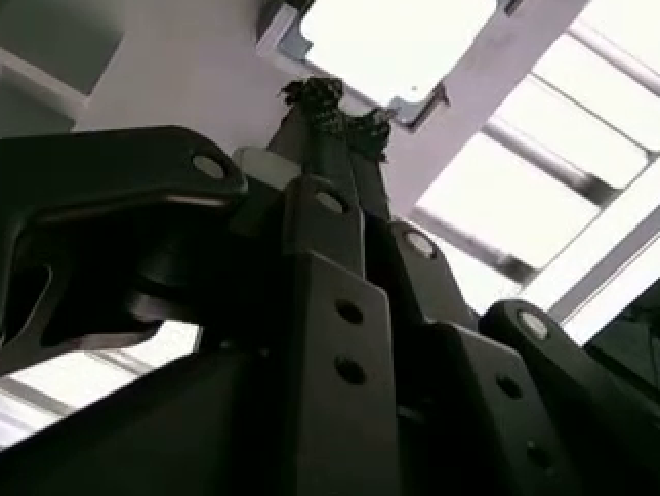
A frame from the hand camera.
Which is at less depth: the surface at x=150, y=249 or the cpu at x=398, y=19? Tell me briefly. The nearer one is the surface at x=150, y=249.
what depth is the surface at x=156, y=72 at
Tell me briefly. 0.245 metres from the camera.
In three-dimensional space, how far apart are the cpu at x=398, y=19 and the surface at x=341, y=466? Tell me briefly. Close to 0.172 metres.
